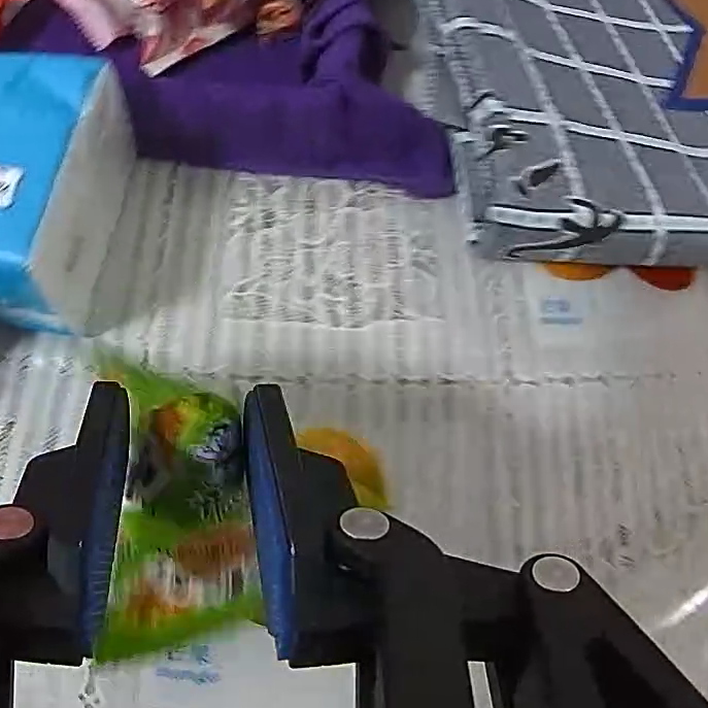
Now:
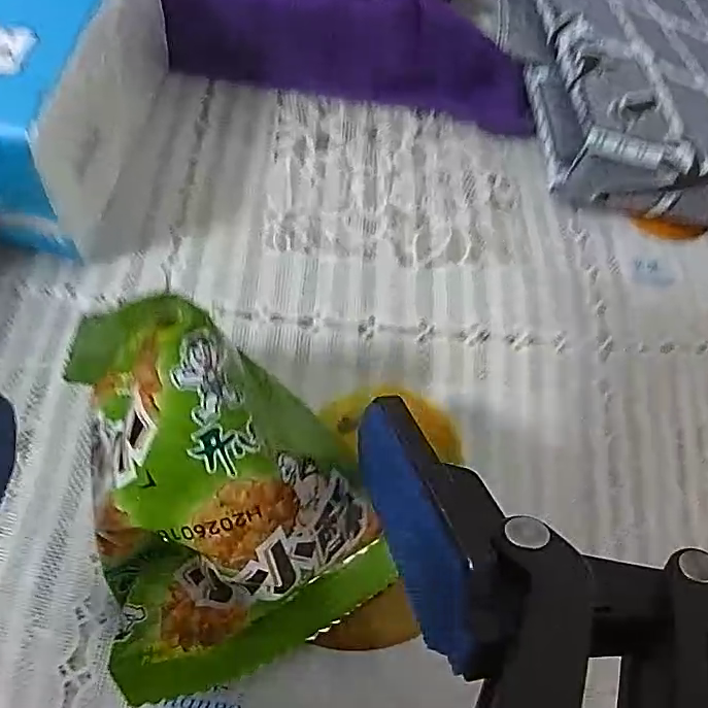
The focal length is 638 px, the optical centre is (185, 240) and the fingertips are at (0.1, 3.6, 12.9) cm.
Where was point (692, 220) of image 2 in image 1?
[599, 262]
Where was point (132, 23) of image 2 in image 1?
[102, 137]
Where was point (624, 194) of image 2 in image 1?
[529, 249]
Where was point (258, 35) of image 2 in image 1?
[210, 127]
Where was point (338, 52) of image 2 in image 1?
[279, 138]
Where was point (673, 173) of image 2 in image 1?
[573, 230]
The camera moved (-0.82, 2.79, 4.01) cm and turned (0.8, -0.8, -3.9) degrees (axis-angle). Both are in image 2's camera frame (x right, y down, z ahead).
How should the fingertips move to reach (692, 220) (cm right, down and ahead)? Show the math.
Same point in image 1: (599, 262)
Lens distortion: too large to triangulate
Estimated depth: about 15.7 cm
Right of the camera: about 16.3 cm
Down from the camera: about -0.7 cm
Offset = (right, down, depth) - fingertips = (16.3, -0.7, 15.7) - (0.1, 3.6, 12.9) = (16.2, -4.3, 2.8) cm
Between the fingers? no
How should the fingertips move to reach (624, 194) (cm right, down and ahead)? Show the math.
Same point in image 1: (529, 249)
Lens distortion: too large to triangulate
Estimated depth: about 15.7 cm
Right of the camera: about 13.1 cm
Down from the camera: about -1.4 cm
Offset = (right, down, depth) - fingertips = (13.1, -1.4, 15.7) - (0.1, 3.6, 12.9) = (13.0, -5.0, 2.8) cm
Between the fingers? no
